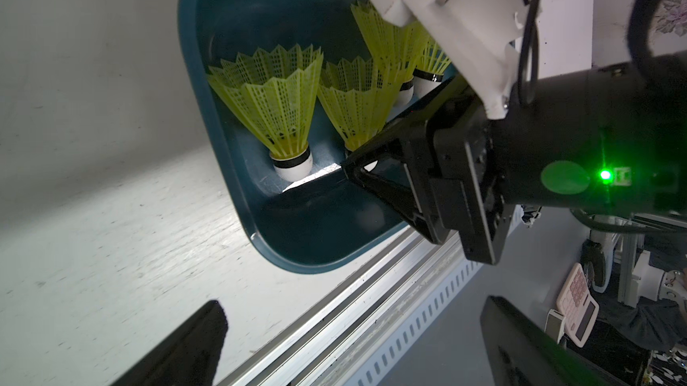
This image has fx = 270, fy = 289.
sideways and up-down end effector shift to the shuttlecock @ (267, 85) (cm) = left 4.4 and up 5.9
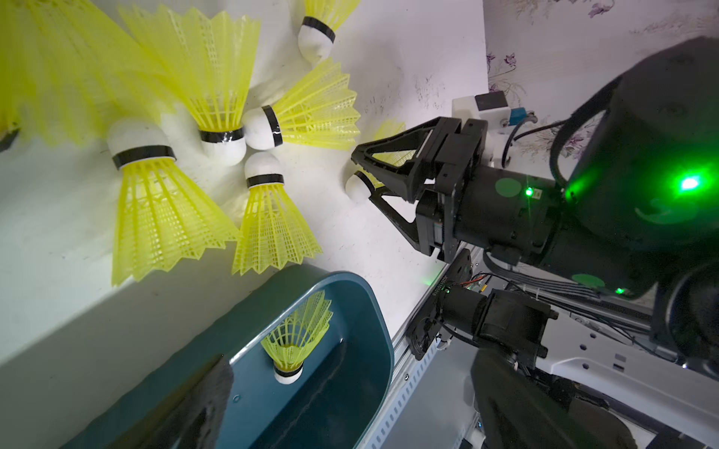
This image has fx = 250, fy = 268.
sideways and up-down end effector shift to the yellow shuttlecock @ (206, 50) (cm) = left 7.4 and up 10.3
